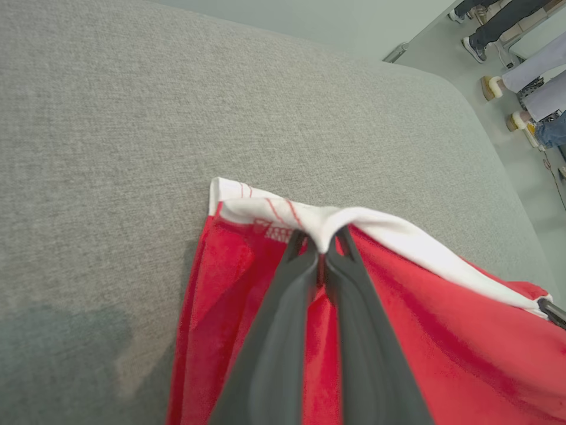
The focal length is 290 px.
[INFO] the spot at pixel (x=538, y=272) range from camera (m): 0.339
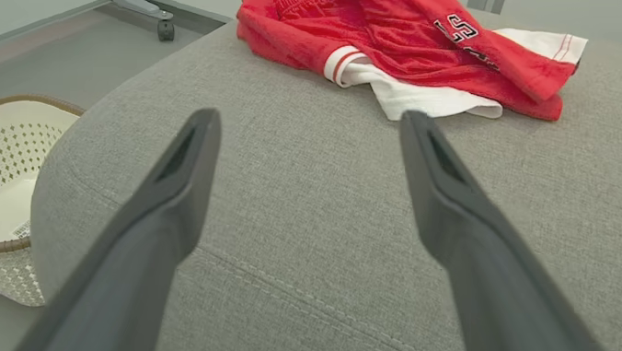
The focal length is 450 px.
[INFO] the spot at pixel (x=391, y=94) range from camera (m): 0.313
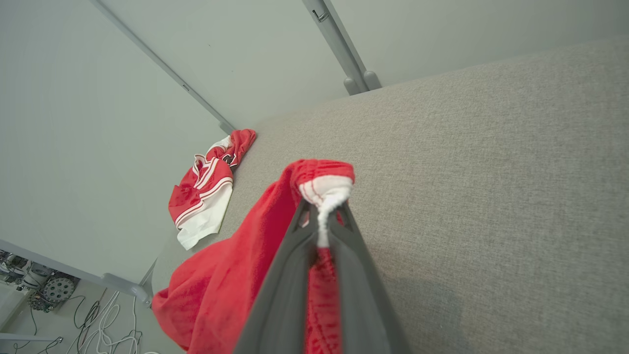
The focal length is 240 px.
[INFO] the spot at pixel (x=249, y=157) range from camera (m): 0.488
